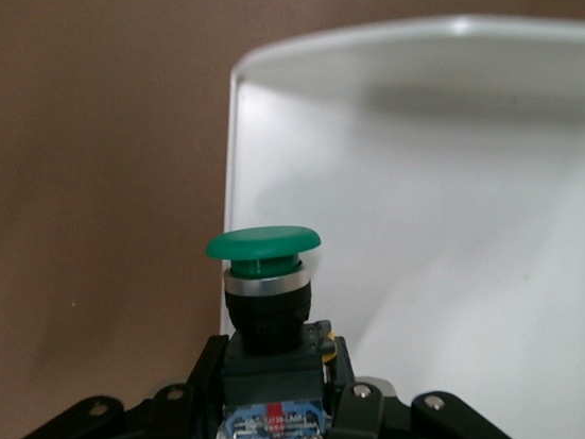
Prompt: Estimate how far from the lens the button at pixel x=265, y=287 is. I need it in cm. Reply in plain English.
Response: Measured from the camera, the button at pixel x=265, y=287 is 12.9cm away.

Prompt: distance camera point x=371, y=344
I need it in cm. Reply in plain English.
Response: Point x=371, y=344 has a depth from the camera of 23.9cm.

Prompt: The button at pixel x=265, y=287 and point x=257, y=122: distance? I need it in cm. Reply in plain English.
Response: A string stretched from the button at pixel x=265, y=287 to point x=257, y=122 would measure 13.3cm.

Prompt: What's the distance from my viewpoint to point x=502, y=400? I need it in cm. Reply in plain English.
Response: From the viewpoint of this photo, point x=502, y=400 is 23.8cm away.

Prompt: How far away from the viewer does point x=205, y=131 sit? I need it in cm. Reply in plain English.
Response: The picture puts point x=205, y=131 at a depth of 25.8cm.

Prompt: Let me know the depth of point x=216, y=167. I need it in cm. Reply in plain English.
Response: The estimated depth of point x=216, y=167 from the camera is 26.0cm.

